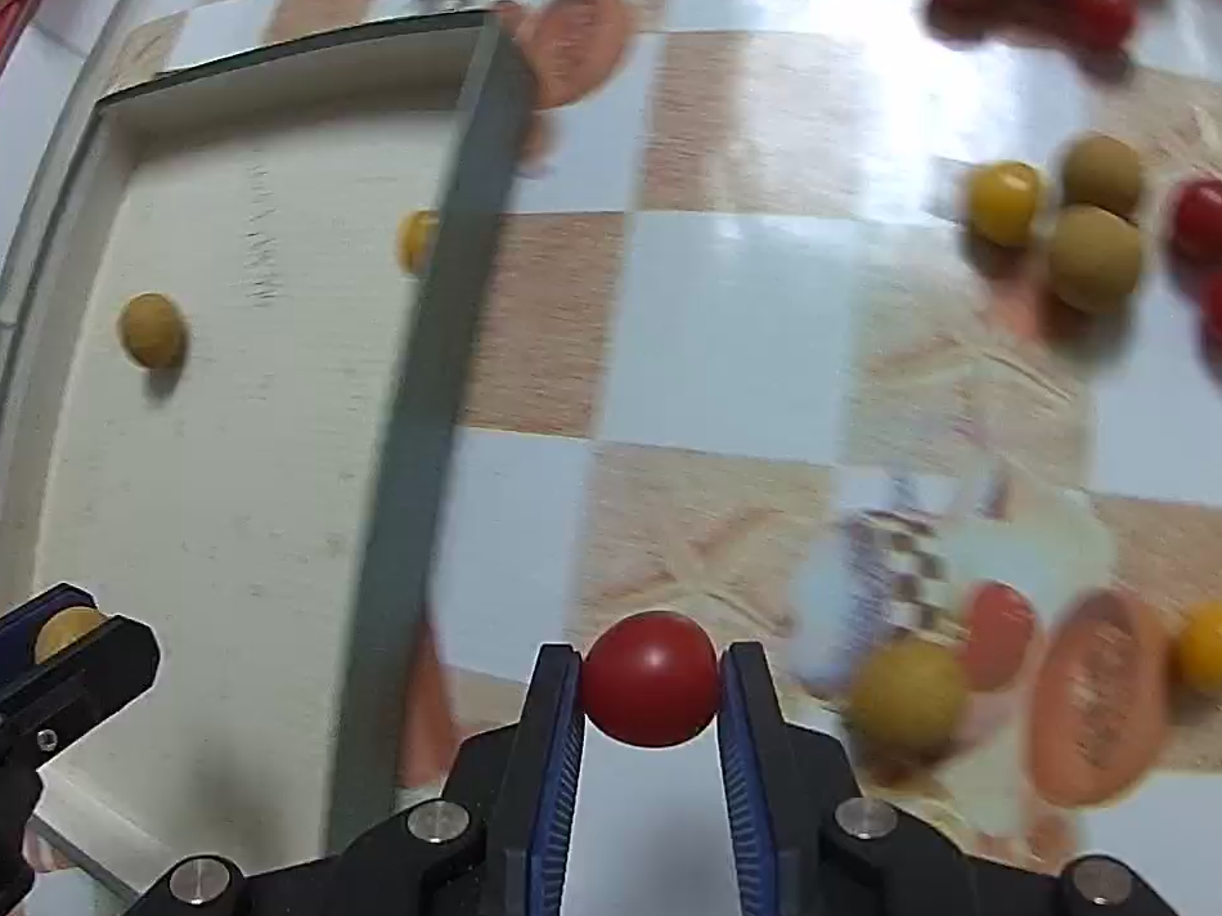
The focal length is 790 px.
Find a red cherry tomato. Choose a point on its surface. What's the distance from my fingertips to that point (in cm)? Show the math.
Where the fingertips would meet: at (652, 689), depth ~ 12.9 cm
Red cherry tomato: at (647, 676), depth ~ 11.1 cm
Ahead = object depth - fingertip depth = 11.1 - 12.9 = -1.8 cm
Right of the fingertips ~ -0.1 cm
Down from the fingertips ~ -0.7 cm
Distance = sqrt(ahead**2 + right**2 + down**2) = sqrt((-1.8)**2 + (-0.1)**2 + (-0.7)**2) = 1.9 cm
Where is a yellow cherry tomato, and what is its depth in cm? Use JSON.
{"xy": [1218, 641], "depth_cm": 13.9}
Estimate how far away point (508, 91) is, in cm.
21.2
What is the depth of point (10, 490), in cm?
24.9
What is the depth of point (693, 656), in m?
0.113
